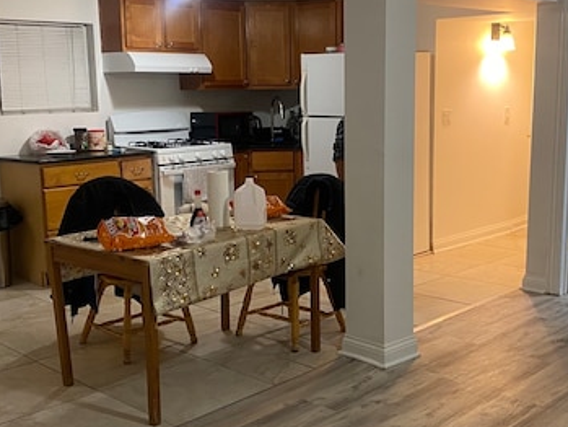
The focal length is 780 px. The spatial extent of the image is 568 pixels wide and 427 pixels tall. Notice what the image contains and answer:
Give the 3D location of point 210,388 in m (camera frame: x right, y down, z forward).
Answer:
(-0.35, 0.83, 3.70)

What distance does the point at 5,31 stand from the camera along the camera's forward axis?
19.5 ft

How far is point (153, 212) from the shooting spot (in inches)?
162

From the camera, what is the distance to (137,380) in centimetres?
382

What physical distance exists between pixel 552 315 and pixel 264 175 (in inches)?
118

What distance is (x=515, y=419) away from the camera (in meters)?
3.27

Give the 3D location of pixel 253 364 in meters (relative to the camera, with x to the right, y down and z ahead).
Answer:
(-0.16, 0.78, 4.01)

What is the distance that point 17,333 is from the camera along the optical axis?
463 cm

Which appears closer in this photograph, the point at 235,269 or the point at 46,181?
the point at 235,269

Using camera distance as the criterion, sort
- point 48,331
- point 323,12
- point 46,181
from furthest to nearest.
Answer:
point 323,12, point 46,181, point 48,331

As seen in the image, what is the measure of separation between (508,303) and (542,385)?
4.56 feet

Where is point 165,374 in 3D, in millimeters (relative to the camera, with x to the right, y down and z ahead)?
(-588, 798, 3890)

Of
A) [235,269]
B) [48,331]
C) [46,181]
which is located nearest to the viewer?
[235,269]

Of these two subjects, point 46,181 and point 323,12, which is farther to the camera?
point 323,12

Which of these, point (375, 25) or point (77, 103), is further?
point (77, 103)

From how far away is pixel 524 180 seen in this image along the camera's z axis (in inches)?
298

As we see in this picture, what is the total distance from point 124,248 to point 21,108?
3.22 m

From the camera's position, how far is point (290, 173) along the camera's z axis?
22.5ft

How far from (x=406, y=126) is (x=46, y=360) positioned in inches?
87.6

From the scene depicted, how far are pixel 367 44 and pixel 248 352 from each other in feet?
5.67

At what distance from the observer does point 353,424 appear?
3269 mm

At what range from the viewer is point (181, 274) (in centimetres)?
323

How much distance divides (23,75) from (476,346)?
3974 mm
